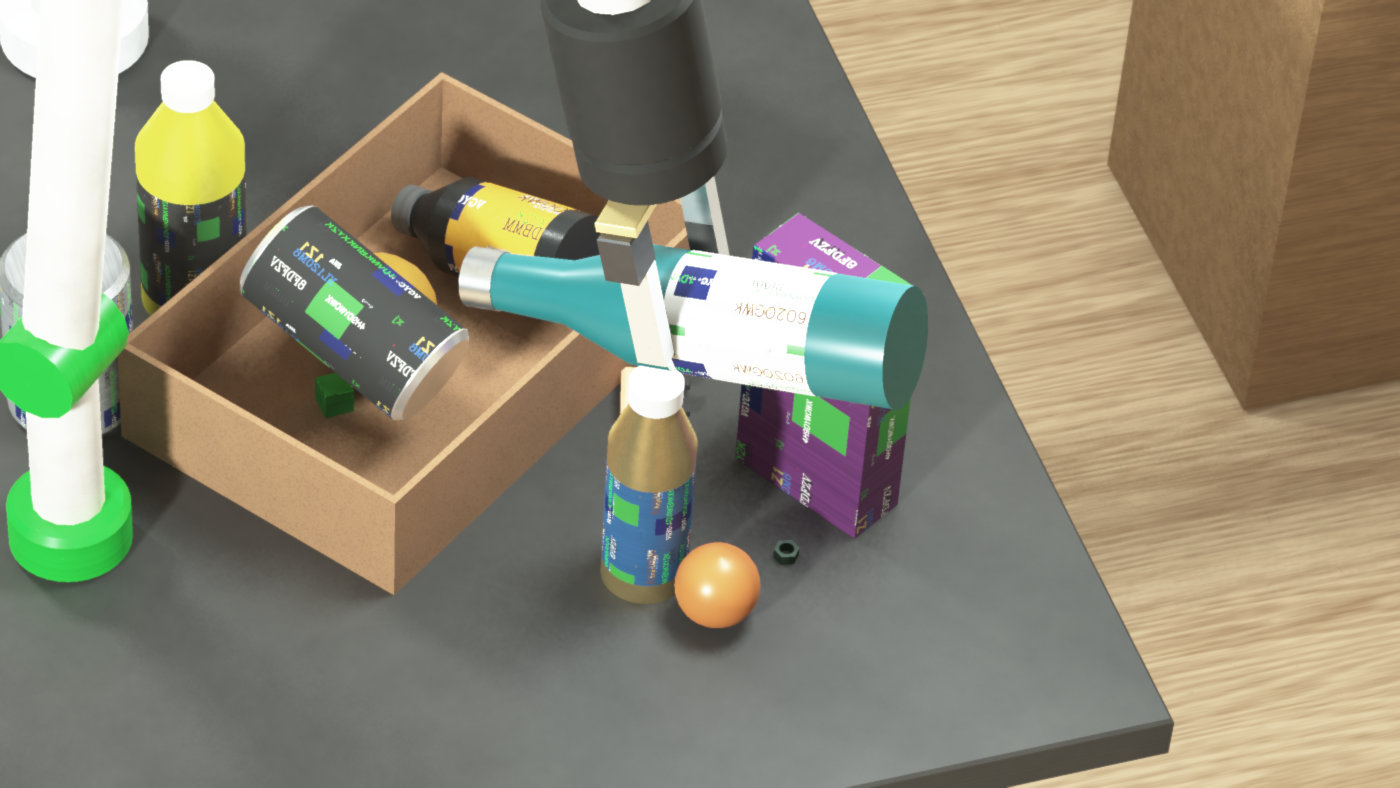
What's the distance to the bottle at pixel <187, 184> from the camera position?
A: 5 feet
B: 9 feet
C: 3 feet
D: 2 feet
B
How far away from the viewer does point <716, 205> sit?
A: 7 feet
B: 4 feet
A
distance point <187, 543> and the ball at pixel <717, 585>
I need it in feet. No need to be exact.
1 foot
